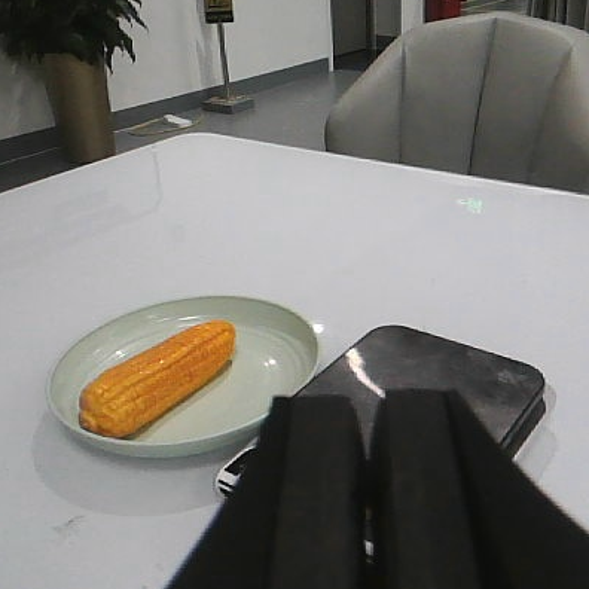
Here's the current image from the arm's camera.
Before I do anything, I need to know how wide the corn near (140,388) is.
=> 4.3 centimetres
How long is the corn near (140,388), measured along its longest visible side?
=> 12.5 centimetres
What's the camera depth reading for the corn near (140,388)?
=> 49.3 centimetres
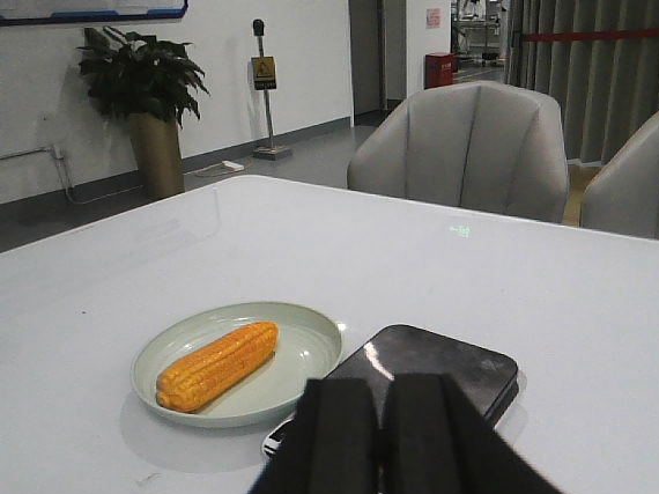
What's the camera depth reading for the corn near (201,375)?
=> 49.0 centimetres
